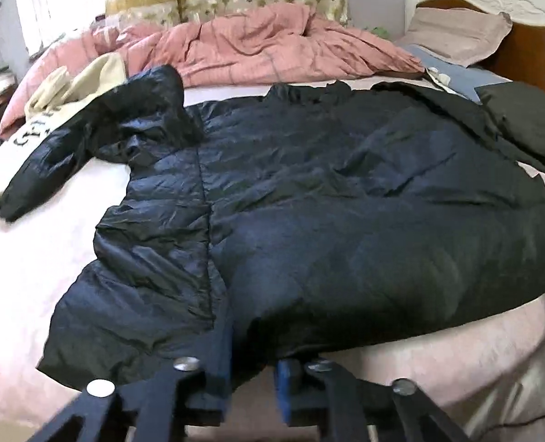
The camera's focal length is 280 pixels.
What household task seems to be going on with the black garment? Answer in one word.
Folding
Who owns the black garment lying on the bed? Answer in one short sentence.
I can't tell from the photo who owns it.
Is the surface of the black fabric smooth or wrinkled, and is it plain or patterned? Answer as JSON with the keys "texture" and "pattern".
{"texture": "wrinkled", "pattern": "plain"}
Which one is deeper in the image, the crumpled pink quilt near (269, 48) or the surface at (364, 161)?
The crumpled pink quilt near (269, 48).
